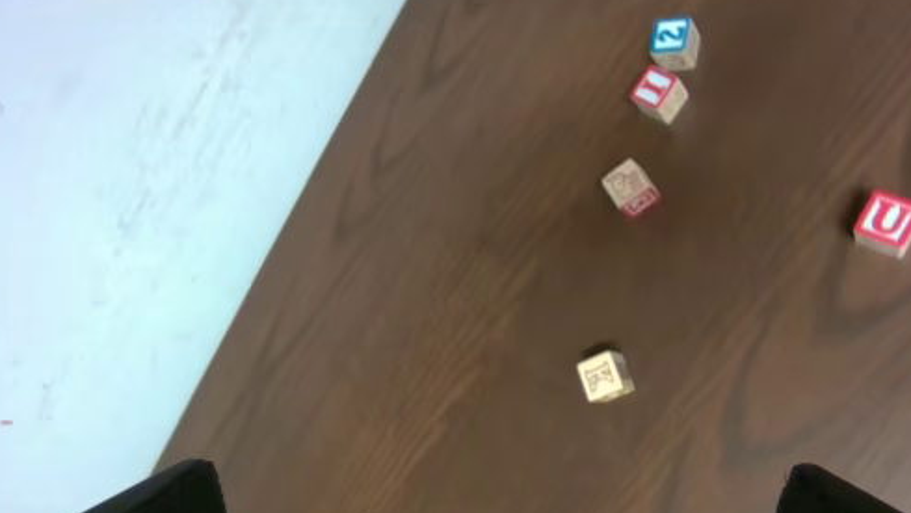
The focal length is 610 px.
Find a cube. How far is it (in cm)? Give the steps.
Location: (677, 34)
Edges: (675, 17), (675, 69)
Size in pixels = 69 - 17 = 52 px
Actual size ≈ 4.0 cm
Depth = focal length × actual size / size in pixels = 610 × 4.0 / 52 = 46.9 cm
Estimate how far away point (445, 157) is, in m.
0.626
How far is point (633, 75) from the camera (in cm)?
52.5
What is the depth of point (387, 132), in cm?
68.0
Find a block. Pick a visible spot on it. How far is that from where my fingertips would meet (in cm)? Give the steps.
Where the fingertips would meet: at (486, 493), depth ≈ 9.5 cm
Block: at (891, 216), depth ≈ 37.5 cm
Ahead = object depth - fingertip depth = 37.5 - 9.5 = 28.0 cm
Right of the fingertips ≈ 25.0 cm
Down from the fingertips ≈ -7.3 cm
Total distance = √(ahead² + right² + down²) = √(28.0² + 25.0² + (-7.3)²) = 38.2 cm
